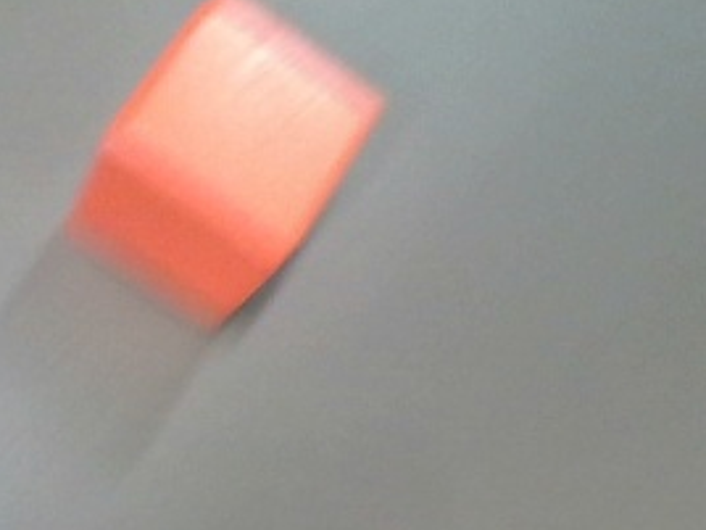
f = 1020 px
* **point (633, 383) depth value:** 0.318 m
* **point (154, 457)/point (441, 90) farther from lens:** point (441, 90)
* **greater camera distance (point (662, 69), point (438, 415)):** point (662, 69)
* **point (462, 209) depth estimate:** 0.314 m
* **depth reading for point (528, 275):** 0.316 m
